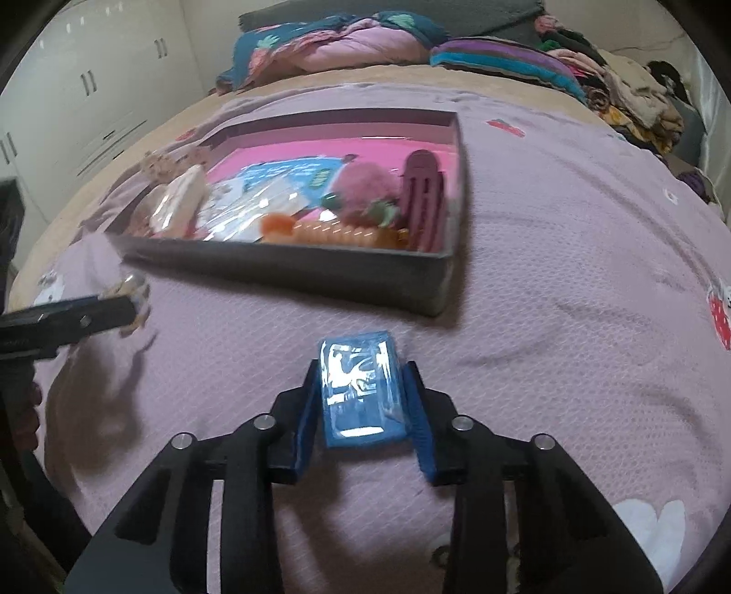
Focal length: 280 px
In camera depth, does carrying the purple comb clip to the small blue box at (360, 389) take it farther from the lens or closer to the lens?
Answer:
closer
Is the small blue box at (360, 389) narrow enough to fit in a gripper that opens to 1 cm?
Answer:
no
Moving the purple comb clip toward the tray at (292, 270): is that a move to the left or to the right in this view?
Answer:
left
From what you can see on screen, is the purple comb clip up or down from the small blue box at (360, 389)?
Answer:
up
